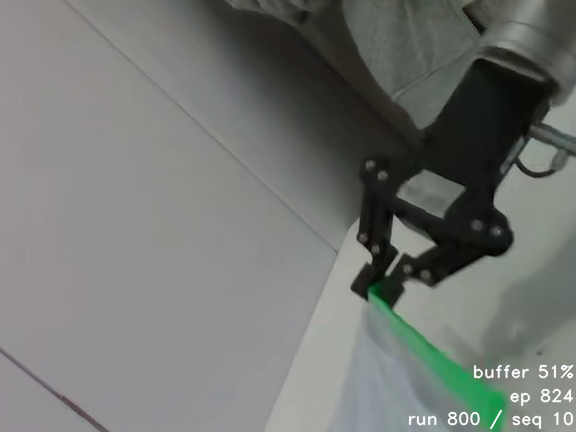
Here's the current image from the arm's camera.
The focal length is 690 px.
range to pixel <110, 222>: 63.1 centimetres
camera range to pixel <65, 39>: 71.9 centimetres
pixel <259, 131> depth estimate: 88.1 centimetres
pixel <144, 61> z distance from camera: 78.9 centimetres
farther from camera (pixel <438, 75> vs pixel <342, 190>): Pixel <342, 190>
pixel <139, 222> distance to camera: 65.7 centimetres
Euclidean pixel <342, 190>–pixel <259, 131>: 14.8 centimetres
